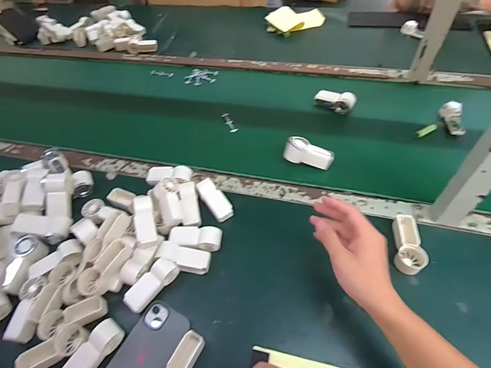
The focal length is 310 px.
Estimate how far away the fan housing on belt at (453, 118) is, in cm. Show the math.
Edge pixels: (452, 101), (452, 135)
True size ~ 8.2 cm
Size in the image = 135 - 101 = 34 px
Distance = focal length * true size / size in the image = 310 * 8.2 / 34 = 74.8 cm
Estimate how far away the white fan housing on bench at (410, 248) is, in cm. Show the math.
Edge pixels: (408, 215), (411, 275)
True size ~ 10.2 cm
Size in the image = sqrt((411 - 408)**2 + (275 - 215)**2) = 60 px
Distance = focal length * true size / size in the image = 310 * 10.2 / 60 = 52.7 cm
